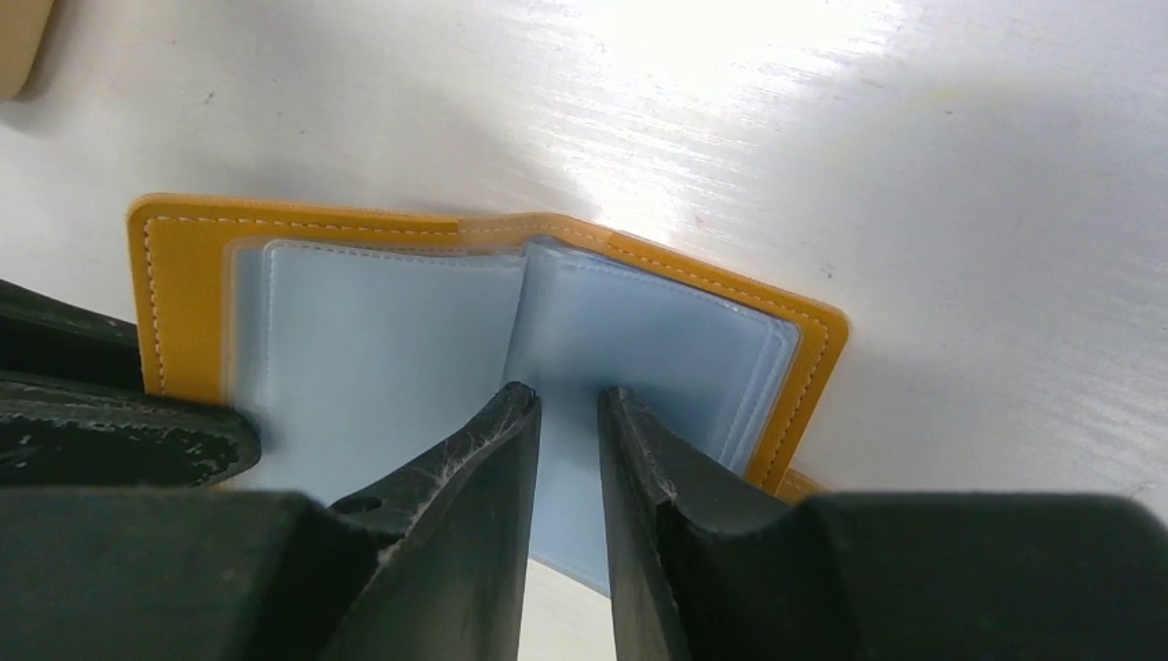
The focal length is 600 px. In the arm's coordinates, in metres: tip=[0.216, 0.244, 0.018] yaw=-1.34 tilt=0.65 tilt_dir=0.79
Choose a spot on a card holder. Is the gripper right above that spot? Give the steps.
Card holder: at (383, 336)
Where the gripper would land: (572, 397)
Offset right in the picture ~ -0.034 m
Offset up in the picture ~ 0.020 m
Picture right, in the arm's axes = (cos(yaw), sin(yaw)) = (cos(-1.34), sin(-1.34)) = (0.229, -0.973)
Picture up, in the arm's axes = (-sin(yaw), cos(yaw)) = (0.973, 0.229)
Move = offset right * picture right + offset up * picture up = -0.034 * (0.229, -0.973) + 0.020 * (0.973, 0.229) = (0.012, 0.038) m
New position = tip + move = (0.216, 0.244) + (0.012, 0.038) = (0.228, 0.282) m
Distance to move = sqrt(0.012**2 + 0.038**2) = 0.040 m
Lined up (within 0.02 m)? 0.040 >= 0.02, so no
